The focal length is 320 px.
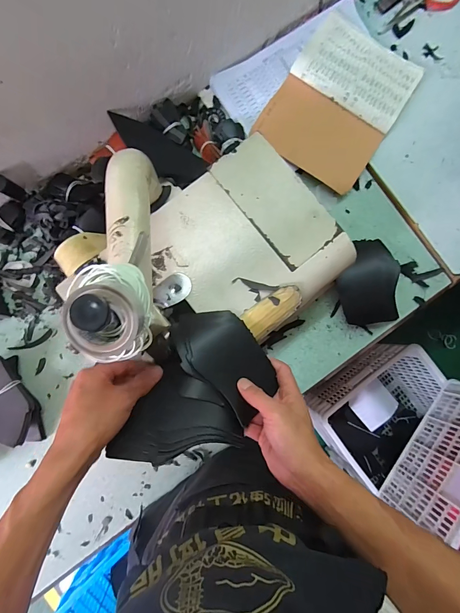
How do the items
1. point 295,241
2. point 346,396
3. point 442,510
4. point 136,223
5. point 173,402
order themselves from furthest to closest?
1. point 346,396
2. point 442,510
3. point 295,241
4. point 173,402
5. point 136,223

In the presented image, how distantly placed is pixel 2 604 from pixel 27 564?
0.027m

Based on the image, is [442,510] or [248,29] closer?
[248,29]

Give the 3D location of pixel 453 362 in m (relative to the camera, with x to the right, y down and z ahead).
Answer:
(1.042, 0.264, 1.494)

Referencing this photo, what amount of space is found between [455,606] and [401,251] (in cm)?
47.6

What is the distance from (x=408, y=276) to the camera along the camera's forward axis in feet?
1.861

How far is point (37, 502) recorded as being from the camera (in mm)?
265

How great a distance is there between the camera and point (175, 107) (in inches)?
21.64

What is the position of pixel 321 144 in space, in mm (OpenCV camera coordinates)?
(158, -280, 562)

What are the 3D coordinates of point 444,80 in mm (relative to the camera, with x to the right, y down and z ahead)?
(384, -405, 589)

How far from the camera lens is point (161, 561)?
307 millimetres

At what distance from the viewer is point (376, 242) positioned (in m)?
0.570

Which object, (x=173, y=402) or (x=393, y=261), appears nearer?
(x=173, y=402)

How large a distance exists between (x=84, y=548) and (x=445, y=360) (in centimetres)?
162.2

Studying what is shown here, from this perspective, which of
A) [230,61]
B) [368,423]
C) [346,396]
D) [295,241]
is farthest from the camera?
[368,423]

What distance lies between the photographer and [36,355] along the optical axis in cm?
52.0

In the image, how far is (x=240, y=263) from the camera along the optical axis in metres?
0.413

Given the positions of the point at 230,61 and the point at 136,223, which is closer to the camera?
the point at 136,223

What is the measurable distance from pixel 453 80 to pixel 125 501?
92.7 centimetres

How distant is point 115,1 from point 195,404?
0.479 meters

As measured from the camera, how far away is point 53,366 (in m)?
0.523

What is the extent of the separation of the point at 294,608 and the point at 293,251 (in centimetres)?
35.2

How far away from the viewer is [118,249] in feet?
0.946
